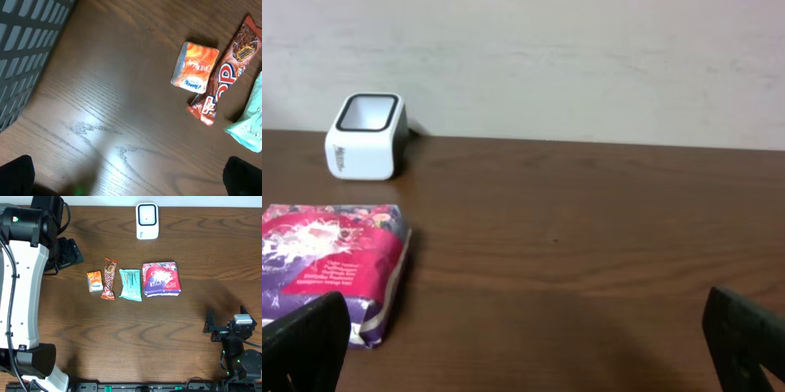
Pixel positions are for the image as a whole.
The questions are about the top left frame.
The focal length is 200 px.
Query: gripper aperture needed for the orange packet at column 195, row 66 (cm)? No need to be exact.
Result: Roughly 6 centimeters.
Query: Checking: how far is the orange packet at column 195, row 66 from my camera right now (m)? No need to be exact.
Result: Roughly 0.31 meters.
